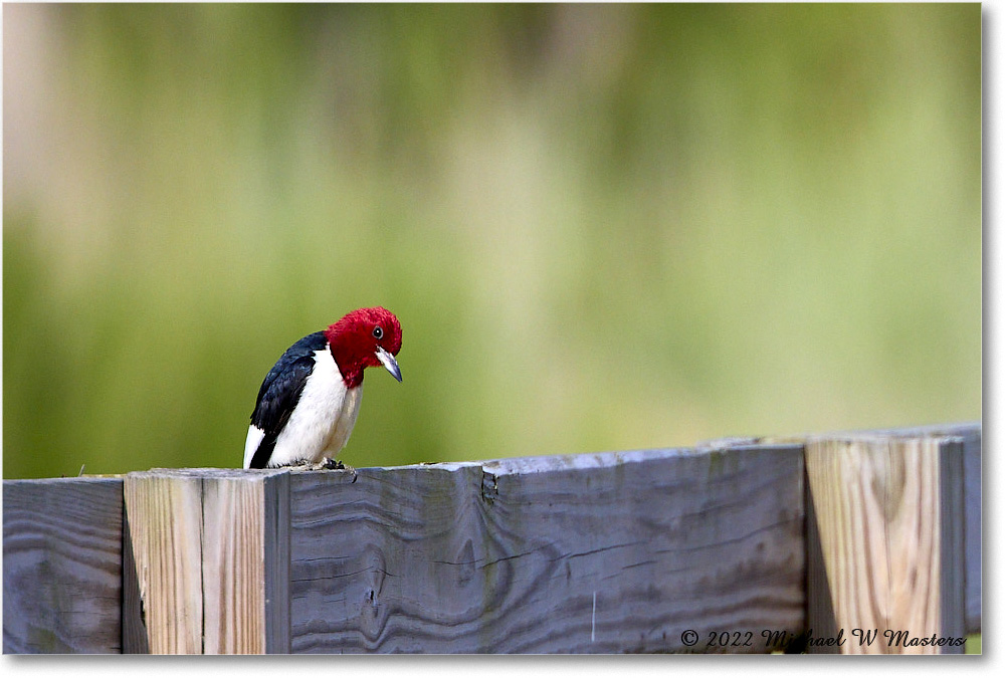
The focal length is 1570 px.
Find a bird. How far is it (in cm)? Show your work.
Location: (319, 391)
Edges: (256, 467), (387, 310)
Span in pixels = sqrt((387 - 256)^2 + (467 - 310)^2) = 204 px
Physical span ≈ 16.7 cm
Distance = focal length * physical span / span in pixels = 1570 * 16.7 / 204 = 128.5 cm
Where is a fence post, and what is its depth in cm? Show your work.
Location: (886, 542)
Edges: (882, 438), (888, 651)
Span in pixels = sqrt((888 - 882)^2 + (651 - 438)^2) = 213 px
Physical span ≈ 15.1 cm
Distance = focal length * physical span / span in pixels = 1570 * 15.1 / 213 = 111.3 cm
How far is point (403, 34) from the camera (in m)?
1.490
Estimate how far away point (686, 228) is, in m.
1.571
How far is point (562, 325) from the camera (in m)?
1.539
